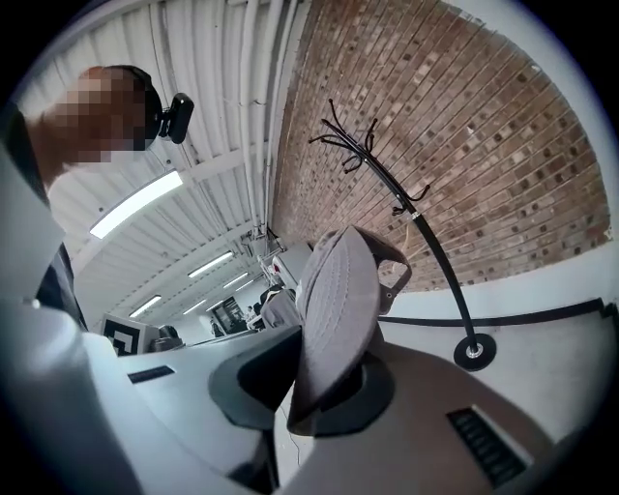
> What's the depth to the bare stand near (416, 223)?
It's 61.3 cm away.
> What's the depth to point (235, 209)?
It's 286.7 cm away.
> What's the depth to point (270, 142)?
It's 152.6 cm away.
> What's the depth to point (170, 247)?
It's 233.0 cm away.
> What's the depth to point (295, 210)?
It's 224.9 cm away.
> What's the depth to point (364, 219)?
It's 127.2 cm away.
